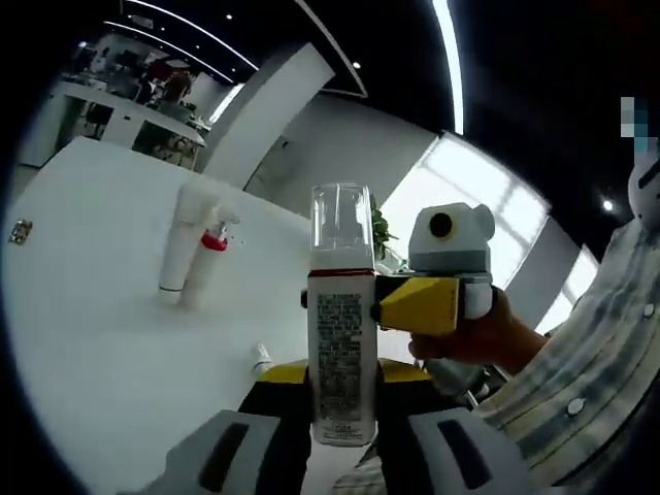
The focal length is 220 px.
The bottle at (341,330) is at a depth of 9cm.
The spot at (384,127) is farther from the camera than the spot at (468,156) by 43cm.
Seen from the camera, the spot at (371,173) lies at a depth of 255cm.
